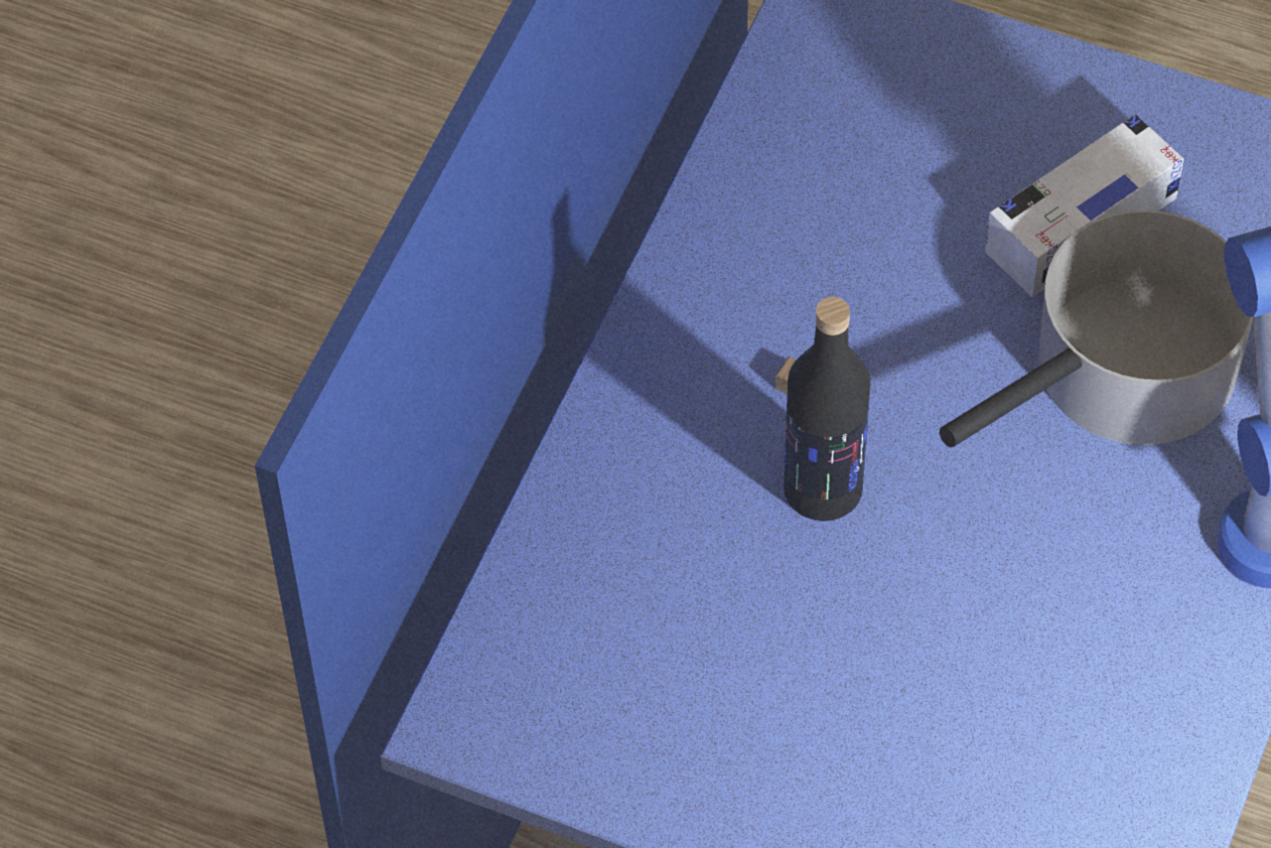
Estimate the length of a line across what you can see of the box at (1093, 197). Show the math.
True size ~ 20.7 cm
Edge pixels: (998, 263), (1169, 146)
Apparent size = sqrt((1169 - 998)**2 + (263 - 146)**2) = 207 px
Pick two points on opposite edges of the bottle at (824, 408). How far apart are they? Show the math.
True size ~ 7.5 cm
Edge pixels: (786, 407), (867, 410)
Apparent size = sqrt((867 - 786)**2 + (410 - 407)**2) = 81 px
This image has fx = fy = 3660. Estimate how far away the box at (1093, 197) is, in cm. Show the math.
Depth = focal length * true size / apparent size = 3660 * 20.7 / 207 = 366.0 cm
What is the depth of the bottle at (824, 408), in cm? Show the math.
Depth = focal length * true size / apparent size = 3660 * 7.5 / 81 = 338.9 cm
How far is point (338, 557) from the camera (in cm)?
320.7
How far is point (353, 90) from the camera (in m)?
4.833
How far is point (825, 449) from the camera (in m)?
3.382
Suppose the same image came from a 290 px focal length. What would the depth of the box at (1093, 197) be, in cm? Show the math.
Depth = focal length * true size / apparent size = 290 * 20.7 / 207 = 29.0 cm
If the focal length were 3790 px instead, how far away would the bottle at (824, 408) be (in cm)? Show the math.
Depth = focal length * true size / apparent size = 3790 * 7.5 / 81 = 350.9 cm
